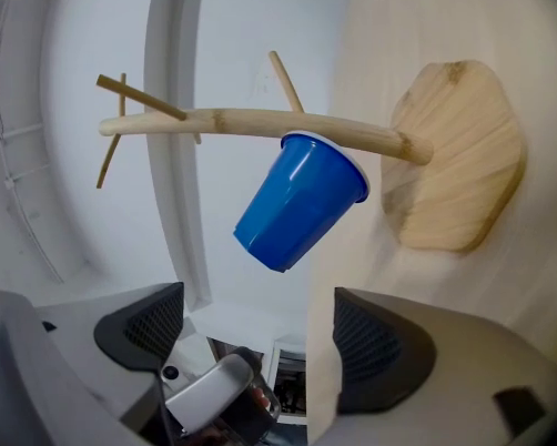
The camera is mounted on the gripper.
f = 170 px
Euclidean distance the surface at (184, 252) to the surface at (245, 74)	109.6 centimetres
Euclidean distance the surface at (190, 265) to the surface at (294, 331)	97.5 centimetres
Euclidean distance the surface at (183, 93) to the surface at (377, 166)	82.4 centimetres
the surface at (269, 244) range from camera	9.5 centimetres
